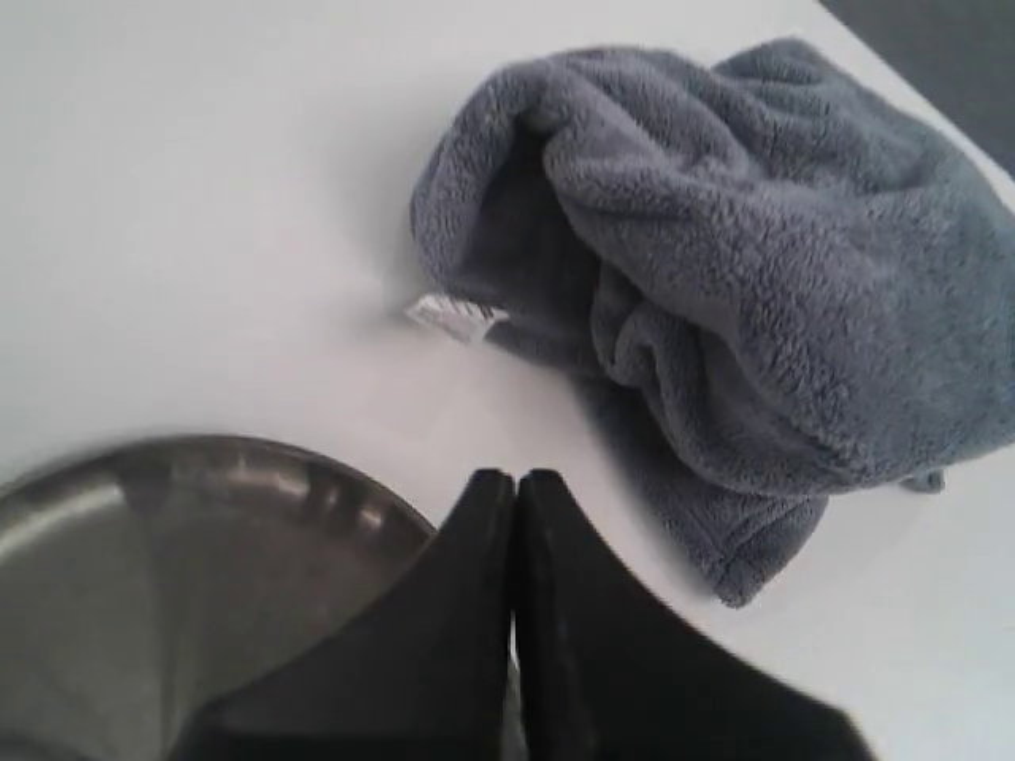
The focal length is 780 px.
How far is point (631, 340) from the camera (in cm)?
29.5
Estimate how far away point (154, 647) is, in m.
0.30
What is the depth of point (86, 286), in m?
0.36
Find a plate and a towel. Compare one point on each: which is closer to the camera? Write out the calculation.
Plate: pixel (143, 557), depth ≈ 30.9 cm
Towel: pixel (763, 271), depth ≈ 24.1 cm
Compare the depths: 24.1 < 30.9
Closer to the camera: towel
